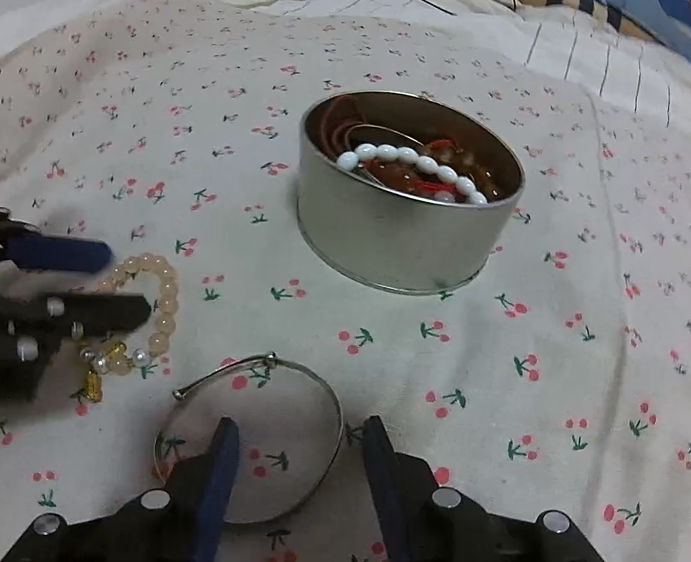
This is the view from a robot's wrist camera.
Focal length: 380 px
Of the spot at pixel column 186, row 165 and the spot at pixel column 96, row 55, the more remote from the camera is the spot at pixel column 96, row 55.
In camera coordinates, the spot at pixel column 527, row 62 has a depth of 39.4 cm.
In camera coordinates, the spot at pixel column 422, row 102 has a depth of 18.2 cm.
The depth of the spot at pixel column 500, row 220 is 13.8 cm.
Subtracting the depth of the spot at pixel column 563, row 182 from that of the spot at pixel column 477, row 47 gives 17.4 cm.
